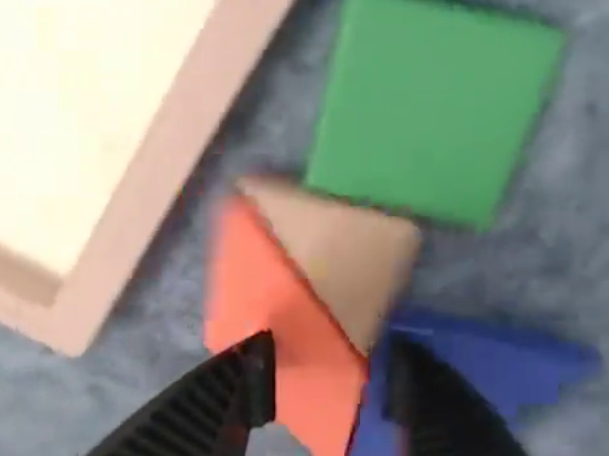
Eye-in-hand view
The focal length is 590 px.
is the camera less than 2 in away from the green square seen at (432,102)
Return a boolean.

false

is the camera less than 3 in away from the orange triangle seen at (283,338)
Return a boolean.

false

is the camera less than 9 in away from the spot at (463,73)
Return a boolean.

true

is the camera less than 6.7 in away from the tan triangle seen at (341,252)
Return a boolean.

true

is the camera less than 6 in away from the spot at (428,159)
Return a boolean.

true

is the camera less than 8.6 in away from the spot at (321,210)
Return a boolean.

true

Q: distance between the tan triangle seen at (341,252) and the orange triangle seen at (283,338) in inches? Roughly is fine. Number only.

1

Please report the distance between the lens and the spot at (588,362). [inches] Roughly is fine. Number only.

5

